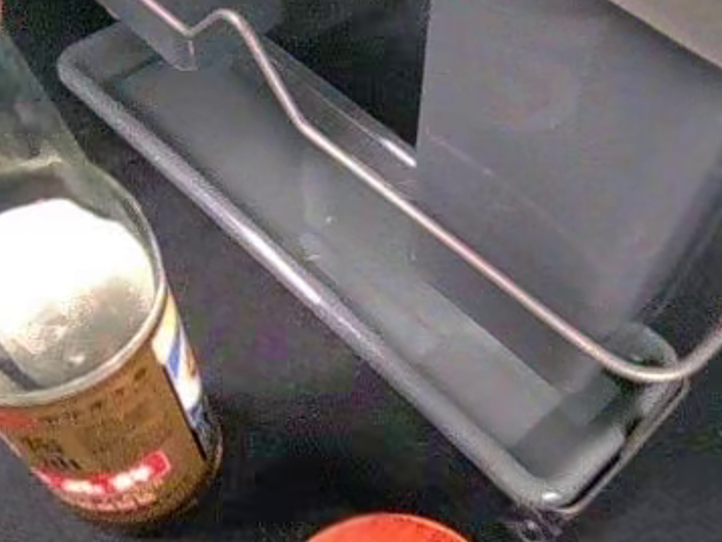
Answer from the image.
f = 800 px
pixel x=288, y=441 distance to camera: 228mm.
pixel x=419, y=35 depth estimate: 324mm.
sensor-to-pixel x=545, y=199 distance: 160mm.
pixel x=561, y=520/pixel x=650, y=15 closer to camera: Pixel x=650, y=15.
pixel x=526, y=328 z-depth: 191mm.
camera range to pixel x=150, y=201: 274mm.
